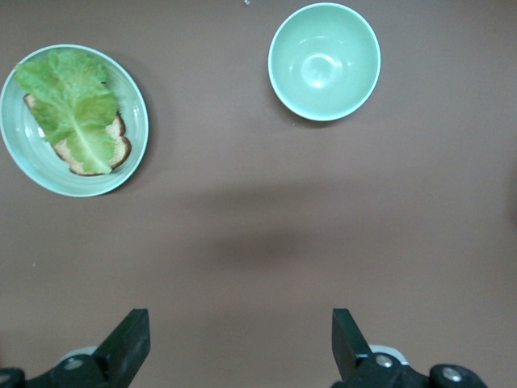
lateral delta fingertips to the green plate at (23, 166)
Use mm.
Left 316 millimetres

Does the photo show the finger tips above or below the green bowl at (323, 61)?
Below

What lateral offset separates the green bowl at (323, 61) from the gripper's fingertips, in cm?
Right 9.2 centimetres

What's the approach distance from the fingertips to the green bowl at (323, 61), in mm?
~268 millimetres

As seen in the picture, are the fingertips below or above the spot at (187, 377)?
Above

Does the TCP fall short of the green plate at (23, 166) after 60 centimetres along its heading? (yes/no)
No

